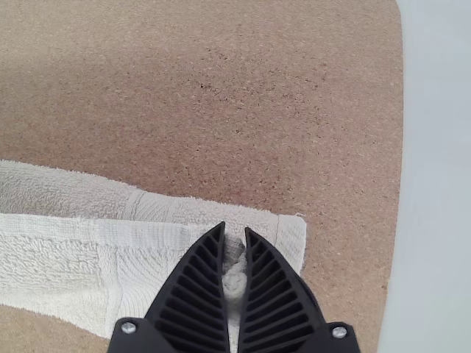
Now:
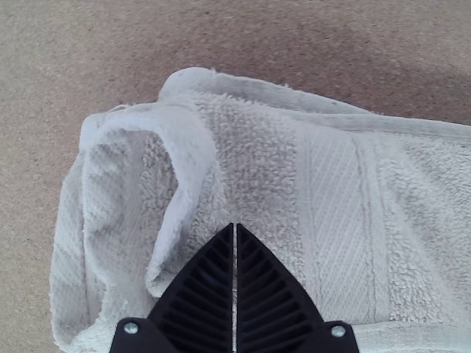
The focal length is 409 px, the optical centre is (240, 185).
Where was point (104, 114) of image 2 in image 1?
out of view
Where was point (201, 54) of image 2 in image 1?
out of view
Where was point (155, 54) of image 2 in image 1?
out of view
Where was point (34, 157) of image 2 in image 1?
out of view
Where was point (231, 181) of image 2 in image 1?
out of view
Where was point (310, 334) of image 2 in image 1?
on the gripper
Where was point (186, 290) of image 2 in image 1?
on the gripper
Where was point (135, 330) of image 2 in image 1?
on the gripper
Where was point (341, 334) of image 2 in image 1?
on the gripper
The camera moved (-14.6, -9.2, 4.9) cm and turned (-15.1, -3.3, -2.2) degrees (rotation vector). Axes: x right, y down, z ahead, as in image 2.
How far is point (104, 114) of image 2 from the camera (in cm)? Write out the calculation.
In image 1: out of view, so can't triangulate
Depth by eye ≈ 16.2 cm
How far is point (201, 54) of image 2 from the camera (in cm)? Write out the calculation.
In image 1: out of view, so can't triangulate
Depth by eye ≈ 16.5 cm
